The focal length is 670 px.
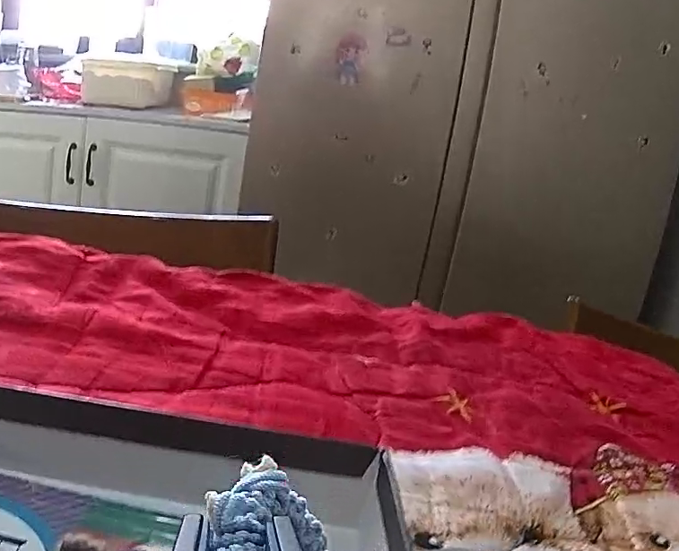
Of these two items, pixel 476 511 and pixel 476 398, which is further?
pixel 476 398

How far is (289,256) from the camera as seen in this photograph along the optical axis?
4.487 ft

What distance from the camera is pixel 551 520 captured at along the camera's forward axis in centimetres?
29.3

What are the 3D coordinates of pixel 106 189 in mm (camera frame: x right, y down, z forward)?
(-606, -239, 1684)

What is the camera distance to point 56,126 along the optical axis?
164.2cm

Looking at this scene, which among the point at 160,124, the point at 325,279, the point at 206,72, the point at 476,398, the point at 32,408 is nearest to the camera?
the point at 32,408

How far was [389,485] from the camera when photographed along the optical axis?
233mm

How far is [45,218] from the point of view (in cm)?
68.9

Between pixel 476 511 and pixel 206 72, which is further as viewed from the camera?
pixel 206 72

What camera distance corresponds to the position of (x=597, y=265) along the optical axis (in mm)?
1366

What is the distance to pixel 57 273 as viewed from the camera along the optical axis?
46.1 cm

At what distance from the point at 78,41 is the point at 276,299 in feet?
6.028

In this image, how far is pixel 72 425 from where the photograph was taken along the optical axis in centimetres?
24.4

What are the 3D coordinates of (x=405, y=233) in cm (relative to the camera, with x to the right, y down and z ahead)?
(13.5, -8.7, 135.3)

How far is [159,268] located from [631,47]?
1165 millimetres

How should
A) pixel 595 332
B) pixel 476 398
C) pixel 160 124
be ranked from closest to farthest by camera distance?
pixel 476 398, pixel 595 332, pixel 160 124

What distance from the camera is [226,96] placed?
175.3 centimetres

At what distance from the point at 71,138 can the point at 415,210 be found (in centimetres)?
93.9

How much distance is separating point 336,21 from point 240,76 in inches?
23.75

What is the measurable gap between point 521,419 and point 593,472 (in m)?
0.057

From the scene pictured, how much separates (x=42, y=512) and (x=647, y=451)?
34.4cm

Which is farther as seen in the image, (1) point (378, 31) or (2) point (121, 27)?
(2) point (121, 27)

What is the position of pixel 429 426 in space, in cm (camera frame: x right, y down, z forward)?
(5.0, 8.1, 35.6)
